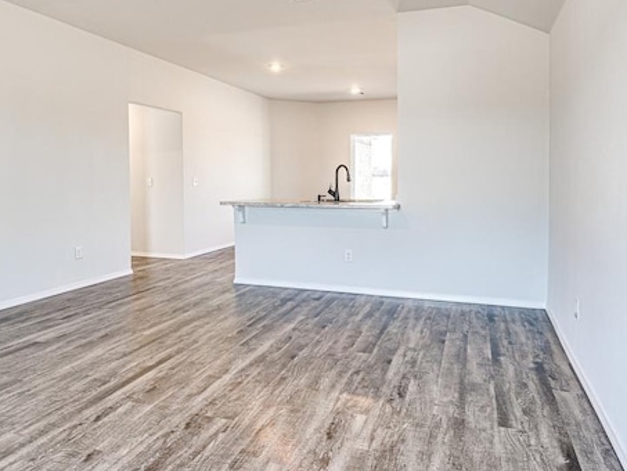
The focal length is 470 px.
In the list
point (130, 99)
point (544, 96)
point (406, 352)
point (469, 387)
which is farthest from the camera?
point (130, 99)

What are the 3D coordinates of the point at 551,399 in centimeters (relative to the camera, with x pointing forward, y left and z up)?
(242, -120, -82)

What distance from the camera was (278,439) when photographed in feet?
6.84

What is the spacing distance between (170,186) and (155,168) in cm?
36

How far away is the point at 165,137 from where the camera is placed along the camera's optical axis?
650cm

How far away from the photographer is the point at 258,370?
2806 millimetres

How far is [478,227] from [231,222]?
4.57 m

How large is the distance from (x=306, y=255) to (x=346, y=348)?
1710 millimetres

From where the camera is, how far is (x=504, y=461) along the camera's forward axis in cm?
191

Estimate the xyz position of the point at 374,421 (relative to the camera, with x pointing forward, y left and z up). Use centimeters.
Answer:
(223, -28, -85)

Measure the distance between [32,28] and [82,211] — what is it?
1754 millimetres

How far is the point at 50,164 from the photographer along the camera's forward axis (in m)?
4.46

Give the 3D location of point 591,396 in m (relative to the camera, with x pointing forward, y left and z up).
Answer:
(2.36, -1.36, -0.79)

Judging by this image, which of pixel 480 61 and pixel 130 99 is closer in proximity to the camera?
pixel 480 61

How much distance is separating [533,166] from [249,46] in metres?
3.24

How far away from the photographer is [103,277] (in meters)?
5.17

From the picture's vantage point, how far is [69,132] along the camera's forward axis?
4.63 metres

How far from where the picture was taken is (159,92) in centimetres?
587

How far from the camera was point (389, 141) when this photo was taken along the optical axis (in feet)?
28.8

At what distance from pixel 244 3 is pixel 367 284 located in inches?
107

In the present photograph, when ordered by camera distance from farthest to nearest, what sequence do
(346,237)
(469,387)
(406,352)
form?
(346,237), (406,352), (469,387)

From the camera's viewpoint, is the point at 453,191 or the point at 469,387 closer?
the point at 469,387

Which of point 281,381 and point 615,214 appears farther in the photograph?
point 281,381
